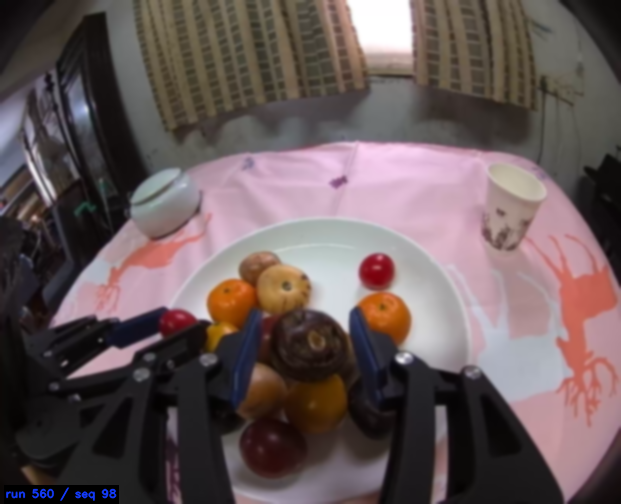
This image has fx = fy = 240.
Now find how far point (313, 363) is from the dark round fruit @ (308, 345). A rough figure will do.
1 centimetre

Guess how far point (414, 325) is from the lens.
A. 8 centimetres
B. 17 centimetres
B. 17 centimetres

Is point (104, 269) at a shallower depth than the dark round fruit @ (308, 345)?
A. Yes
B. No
B. No

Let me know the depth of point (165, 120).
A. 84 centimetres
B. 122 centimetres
A. 84 centimetres

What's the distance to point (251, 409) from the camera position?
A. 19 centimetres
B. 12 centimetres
B. 12 centimetres

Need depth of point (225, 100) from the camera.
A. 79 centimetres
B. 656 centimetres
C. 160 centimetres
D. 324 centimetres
A. 79 centimetres

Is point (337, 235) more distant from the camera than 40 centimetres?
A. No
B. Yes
A. No

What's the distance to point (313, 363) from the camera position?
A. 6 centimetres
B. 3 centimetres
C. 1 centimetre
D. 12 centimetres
D. 12 centimetres

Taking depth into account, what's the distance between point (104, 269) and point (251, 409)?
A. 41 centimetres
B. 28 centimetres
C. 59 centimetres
A. 41 centimetres

